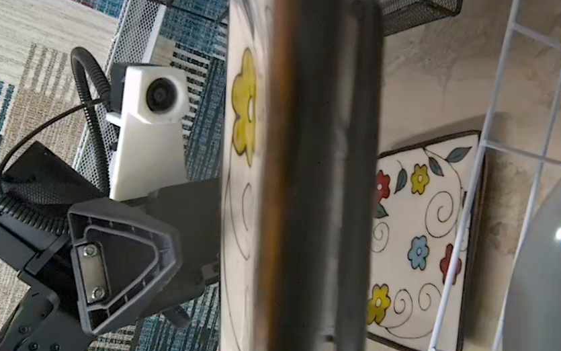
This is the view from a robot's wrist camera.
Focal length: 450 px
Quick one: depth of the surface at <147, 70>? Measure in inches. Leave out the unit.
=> 11.3
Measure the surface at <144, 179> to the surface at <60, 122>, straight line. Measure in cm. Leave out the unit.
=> 48.2
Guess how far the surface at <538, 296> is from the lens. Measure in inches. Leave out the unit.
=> 6.6
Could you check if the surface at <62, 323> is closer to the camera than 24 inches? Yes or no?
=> Yes
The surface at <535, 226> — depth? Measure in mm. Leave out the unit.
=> 174
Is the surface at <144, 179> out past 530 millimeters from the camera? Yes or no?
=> No
